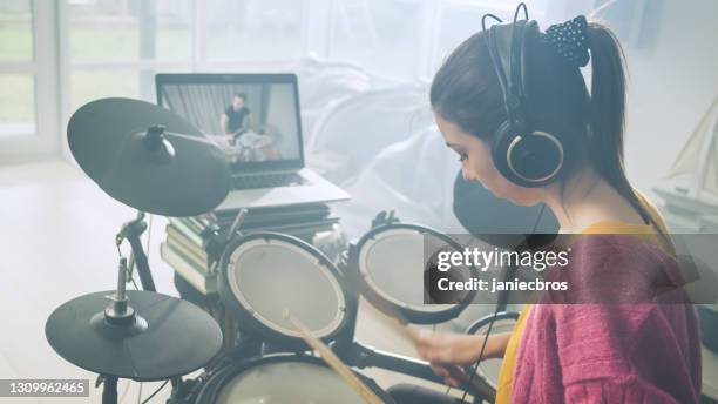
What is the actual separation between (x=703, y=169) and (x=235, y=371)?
1.32 metres

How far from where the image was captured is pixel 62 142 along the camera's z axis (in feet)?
11.9

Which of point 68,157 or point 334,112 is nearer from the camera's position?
point 334,112

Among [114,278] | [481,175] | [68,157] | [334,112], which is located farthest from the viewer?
[68,157]

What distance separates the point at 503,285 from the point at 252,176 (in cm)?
84

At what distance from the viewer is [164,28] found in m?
3.73

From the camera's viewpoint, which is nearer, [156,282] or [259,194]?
[259,194]

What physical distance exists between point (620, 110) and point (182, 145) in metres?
0.83

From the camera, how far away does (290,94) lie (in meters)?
2.03

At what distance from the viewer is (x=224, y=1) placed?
148 inches

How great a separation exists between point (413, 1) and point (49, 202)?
1736 millimetres

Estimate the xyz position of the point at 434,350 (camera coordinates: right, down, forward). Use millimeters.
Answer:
(117, 229, 1142)

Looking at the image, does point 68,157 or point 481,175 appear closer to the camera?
point 481,175

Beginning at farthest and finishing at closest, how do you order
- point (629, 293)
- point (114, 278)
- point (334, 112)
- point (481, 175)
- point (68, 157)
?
point (68, 157), point (334, 112), point (114, 278), point (481, 175), point (629, 293)

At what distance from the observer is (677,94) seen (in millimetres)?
2004

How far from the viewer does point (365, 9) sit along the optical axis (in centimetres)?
347

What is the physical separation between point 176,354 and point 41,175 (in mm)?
2504

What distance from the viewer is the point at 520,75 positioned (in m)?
0.84

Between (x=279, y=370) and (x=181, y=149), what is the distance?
18.9 inches

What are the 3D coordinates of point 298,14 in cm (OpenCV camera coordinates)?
(-32, -99, 390)

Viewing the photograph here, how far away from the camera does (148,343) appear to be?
1158mm

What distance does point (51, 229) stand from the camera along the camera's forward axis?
2.76 m

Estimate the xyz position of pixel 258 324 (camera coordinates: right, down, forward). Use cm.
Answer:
(-16, 19, 116)
